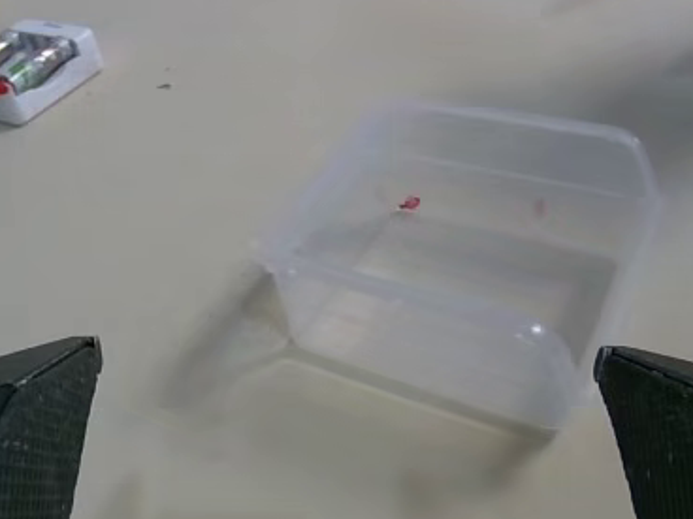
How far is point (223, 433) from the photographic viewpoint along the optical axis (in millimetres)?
232

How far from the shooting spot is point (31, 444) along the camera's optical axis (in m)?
0.07

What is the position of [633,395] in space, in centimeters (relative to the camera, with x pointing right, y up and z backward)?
(3.6, -1.7, -9.5)

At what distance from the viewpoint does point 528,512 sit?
197 mm

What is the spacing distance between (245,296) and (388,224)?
0.215ft

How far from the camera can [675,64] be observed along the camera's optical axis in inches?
14.86

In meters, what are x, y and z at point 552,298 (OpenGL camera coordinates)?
(0.071, -0.014, -0.260)

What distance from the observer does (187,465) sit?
0.735ft

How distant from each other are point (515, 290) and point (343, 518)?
4.17 inches

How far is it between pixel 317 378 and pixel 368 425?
27 millimetres

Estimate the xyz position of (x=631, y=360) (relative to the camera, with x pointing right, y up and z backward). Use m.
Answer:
(0.037, -0.013, -0.098)

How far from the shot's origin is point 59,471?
0.08m

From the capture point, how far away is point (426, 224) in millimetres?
301

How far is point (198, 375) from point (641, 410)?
185mm

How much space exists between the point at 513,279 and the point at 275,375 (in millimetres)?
92

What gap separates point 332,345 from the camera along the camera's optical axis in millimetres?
255

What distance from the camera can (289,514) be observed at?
0.21m

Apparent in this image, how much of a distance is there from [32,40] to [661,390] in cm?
41.9
